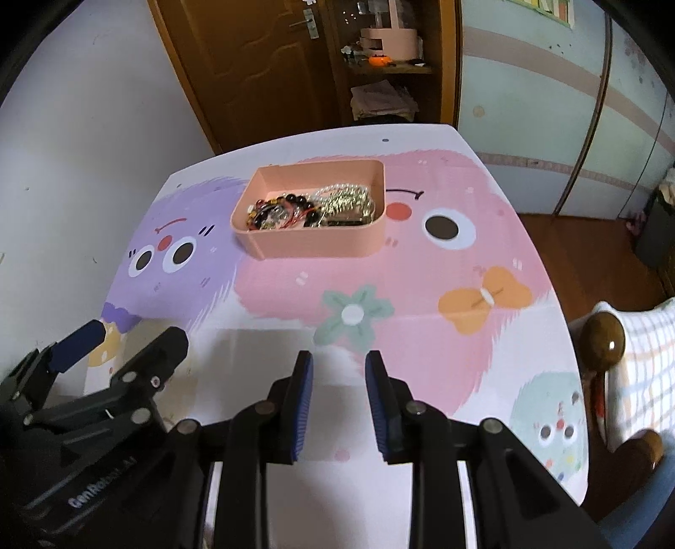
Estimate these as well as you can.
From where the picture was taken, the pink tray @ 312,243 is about 26.5 cm away.
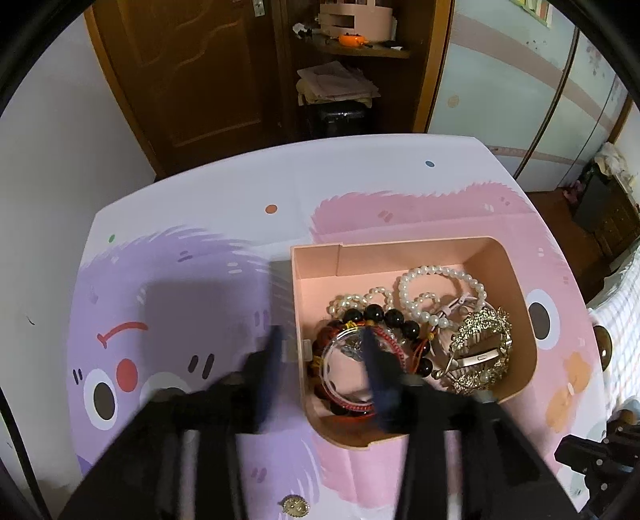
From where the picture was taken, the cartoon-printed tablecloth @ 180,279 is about 21.2 cm away.
